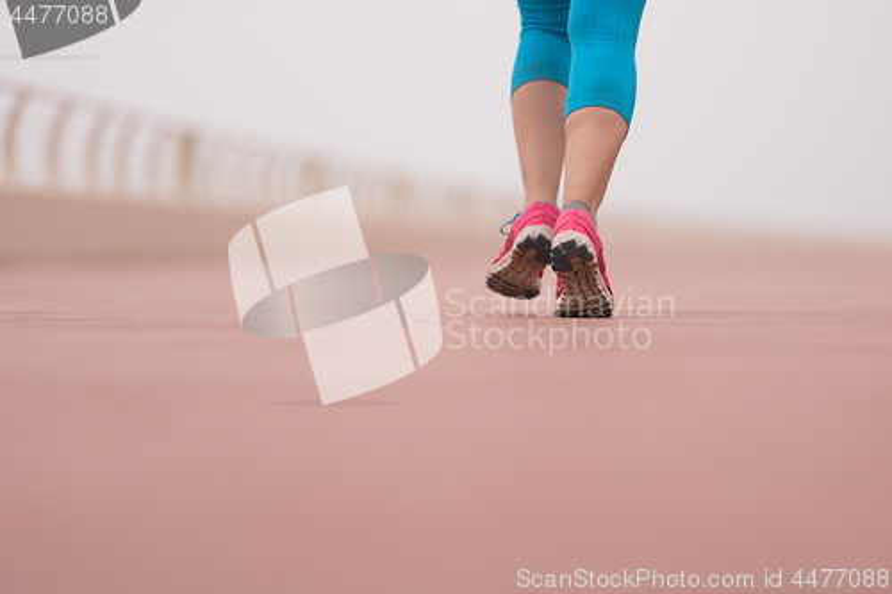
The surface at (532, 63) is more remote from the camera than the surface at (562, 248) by 0.55 metres.
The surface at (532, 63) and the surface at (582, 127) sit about 0.39 metres from each other.
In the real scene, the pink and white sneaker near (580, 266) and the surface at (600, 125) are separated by 0.32 metres, point to point.
